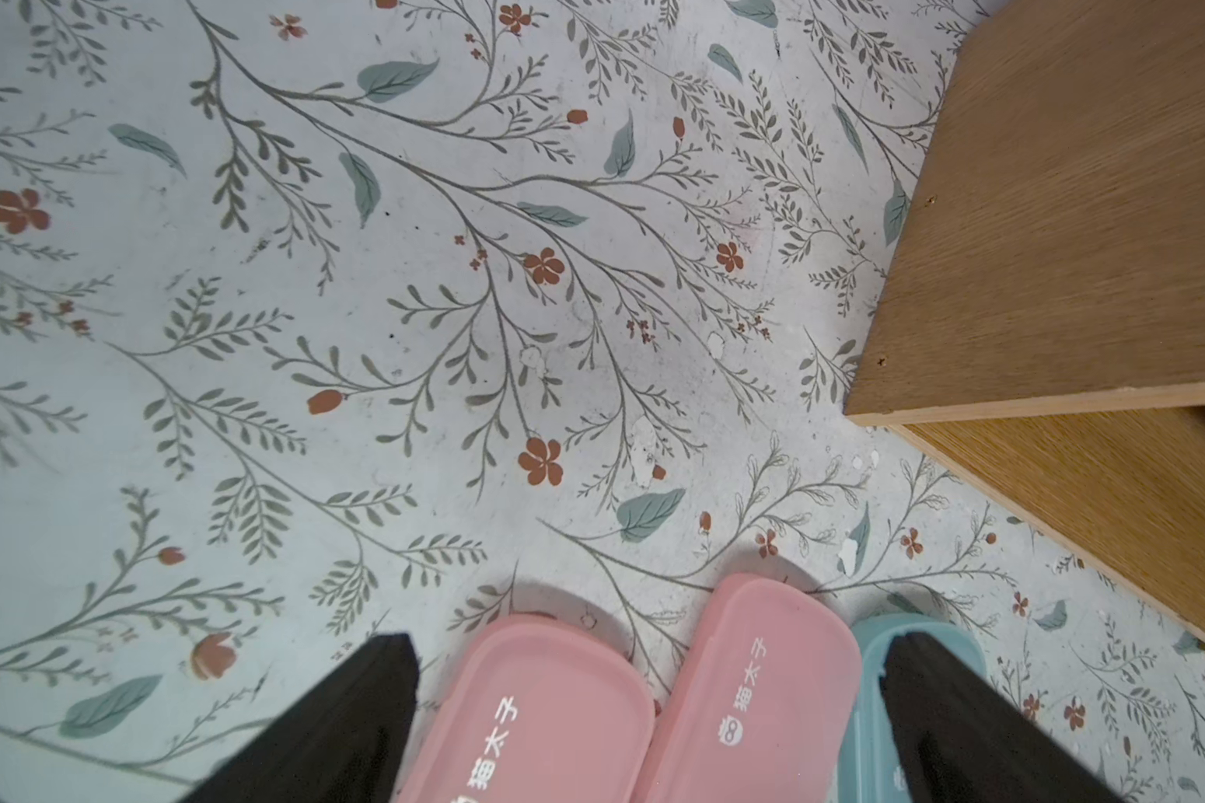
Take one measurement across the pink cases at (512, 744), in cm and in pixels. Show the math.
Physical span ≈ 7.4 cm
Edge pixels: (437, 712), (631, 795)
Span in pixels = √((631 − 437)² + (795 − 712)²) = 211 px
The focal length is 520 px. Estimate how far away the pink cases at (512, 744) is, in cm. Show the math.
Depth = focal length × physical span / span in pixels = 520 × 7.4 / 211 = 18.2 cm
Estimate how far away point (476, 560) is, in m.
0.194
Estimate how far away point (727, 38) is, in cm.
26.8
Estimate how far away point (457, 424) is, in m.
0.198
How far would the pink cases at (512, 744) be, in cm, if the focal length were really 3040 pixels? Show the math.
Depth = focal length × physical span / span in pixels = 3040 × 7.4 / 211 = 106.6 cm
